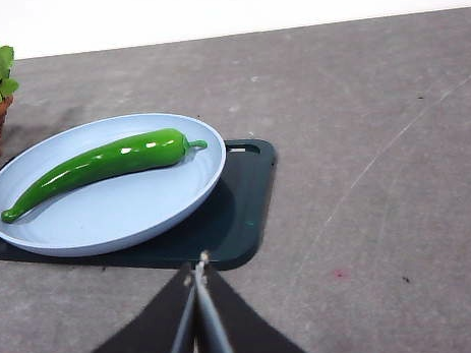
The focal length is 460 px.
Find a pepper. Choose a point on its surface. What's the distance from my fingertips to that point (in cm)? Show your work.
Where the fingertips would meet: pixel (200, 296), depth ≈ 12.3 cm
Pepper: pixel (102, 169), depth ≈ 39.5 cm
Ahead = object depth - fingertip depth = 39.5 - 12.3 = 27.2 cm
Right of the fingertips ≈ -8.2 cm
Down from the fingertips ≈ -4.5 cm
Total distance = √(ahead² + right² + down²) = √(27.2² + (-8.2)² + (-4.5)²) = 28.8 cm
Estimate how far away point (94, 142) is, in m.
0.443
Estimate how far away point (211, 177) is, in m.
0.358
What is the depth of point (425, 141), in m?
0.381
